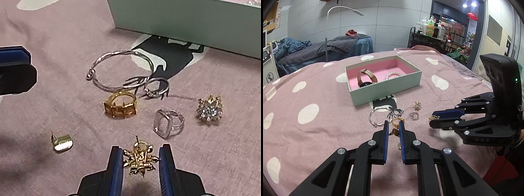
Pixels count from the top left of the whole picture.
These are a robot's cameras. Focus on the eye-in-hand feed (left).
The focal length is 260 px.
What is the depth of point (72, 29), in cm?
26.6
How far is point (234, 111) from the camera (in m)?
0.169
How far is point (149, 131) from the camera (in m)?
0.169
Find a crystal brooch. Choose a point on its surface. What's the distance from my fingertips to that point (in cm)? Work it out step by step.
Where the fingertips would meet: at (144, 157), depth ~ 12.9 cm
Crystal brooch: at (209, 110), depth ~ 16.3 cm
Forward = object depth - fingertip depth = 16.3 - 12.9 = 3.4 cm
Right of the fingertips ~ 4.2 cm
Down from the fingertips ~ -2.1 cm
Total distance = sqrt(forward**2 + right**2 + down**2) = sqrt(3.4**2 + 4.2**2 + (-2.1)**2) = 5.8 cm
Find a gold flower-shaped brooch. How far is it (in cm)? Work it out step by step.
Location: (138, 159)
Edges: (128, 171), (152, 145)
Span in the image = sqrt((152 - 128)**2 + (171 - 145)**2) = 35 px
True span ~ 1.8 cm
Depth = focal length * true span / span in the image = 260 * 1.8 / 35 = 13.4 cm
